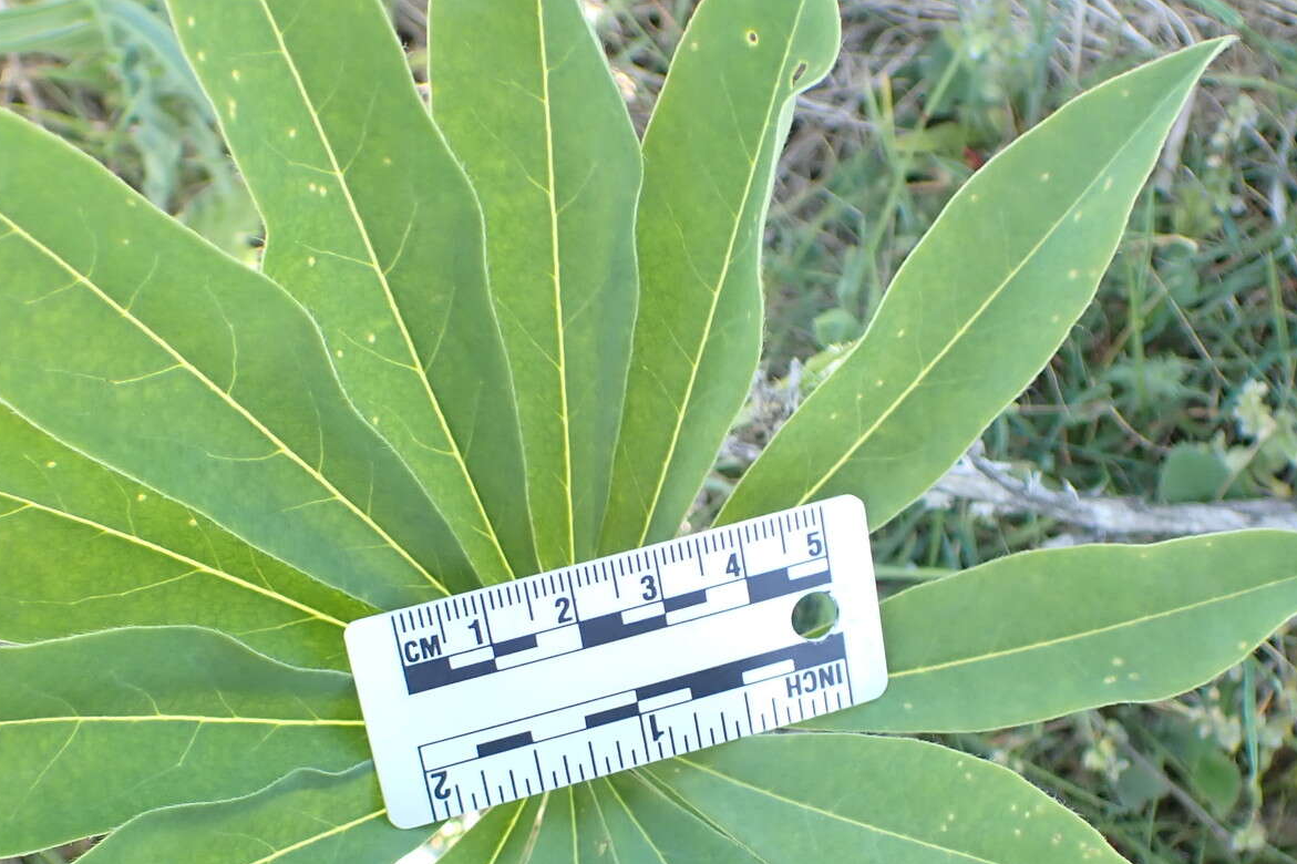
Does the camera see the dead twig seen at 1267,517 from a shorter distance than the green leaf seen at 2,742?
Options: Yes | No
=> No
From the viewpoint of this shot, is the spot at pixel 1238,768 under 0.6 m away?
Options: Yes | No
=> Yes
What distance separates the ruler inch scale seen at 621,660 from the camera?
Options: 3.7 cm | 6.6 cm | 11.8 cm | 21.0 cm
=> 21.0 cm
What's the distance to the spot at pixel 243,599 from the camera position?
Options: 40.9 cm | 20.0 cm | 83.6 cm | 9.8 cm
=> 20.0 cm
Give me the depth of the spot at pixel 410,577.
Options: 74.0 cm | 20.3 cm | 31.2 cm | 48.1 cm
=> 20.3 cm
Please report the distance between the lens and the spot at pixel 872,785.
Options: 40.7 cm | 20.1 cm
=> 20.1 cm
